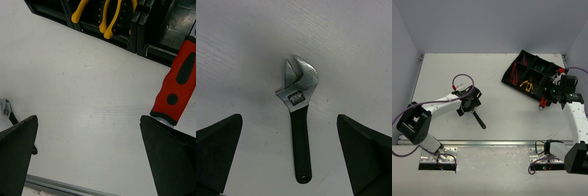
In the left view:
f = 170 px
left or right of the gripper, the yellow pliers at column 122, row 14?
right
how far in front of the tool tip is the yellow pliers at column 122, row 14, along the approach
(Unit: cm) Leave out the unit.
15.9
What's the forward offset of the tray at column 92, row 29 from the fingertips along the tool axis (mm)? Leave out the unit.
178
